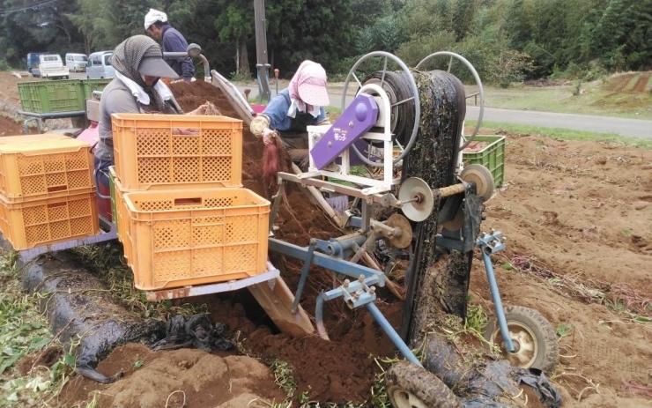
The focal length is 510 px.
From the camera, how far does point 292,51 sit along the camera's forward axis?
116 ft

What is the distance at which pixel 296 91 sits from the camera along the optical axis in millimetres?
4637

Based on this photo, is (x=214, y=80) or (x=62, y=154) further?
(x=214, y=80)

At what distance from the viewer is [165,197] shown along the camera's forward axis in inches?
132

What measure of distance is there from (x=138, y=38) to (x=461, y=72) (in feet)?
81.3

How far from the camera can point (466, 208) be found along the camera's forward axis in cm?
345

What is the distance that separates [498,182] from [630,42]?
2591 cm

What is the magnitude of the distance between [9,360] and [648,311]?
5.36 metres

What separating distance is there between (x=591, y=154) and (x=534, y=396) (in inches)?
325

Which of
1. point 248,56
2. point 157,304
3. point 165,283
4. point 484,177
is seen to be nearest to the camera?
point 165,283

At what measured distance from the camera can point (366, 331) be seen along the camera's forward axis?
11.7 feet

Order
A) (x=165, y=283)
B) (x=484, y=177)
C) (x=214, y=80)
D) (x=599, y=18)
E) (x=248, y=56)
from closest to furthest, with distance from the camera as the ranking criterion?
(x=165, y=283) → (x=484, y=177) → (x=214, y=80) → (x=599, y=18) → (x=248, y=56)

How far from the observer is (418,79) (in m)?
3.23

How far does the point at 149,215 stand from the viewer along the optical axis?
286 centimetres

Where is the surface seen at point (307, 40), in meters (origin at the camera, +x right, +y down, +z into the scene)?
(-1.23, -11.09, 34.94)

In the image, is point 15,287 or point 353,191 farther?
point 15,287

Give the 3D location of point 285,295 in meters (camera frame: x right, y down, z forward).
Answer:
(-0.29, 0.67, 3.78)

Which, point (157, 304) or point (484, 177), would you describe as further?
point (157, 304)

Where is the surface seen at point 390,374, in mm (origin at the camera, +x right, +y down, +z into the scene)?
(377, 990, 2990)

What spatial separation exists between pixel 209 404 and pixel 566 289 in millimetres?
3866

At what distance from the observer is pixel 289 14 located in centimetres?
3353

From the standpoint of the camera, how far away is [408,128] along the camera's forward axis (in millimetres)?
3250

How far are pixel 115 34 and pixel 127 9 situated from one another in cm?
277
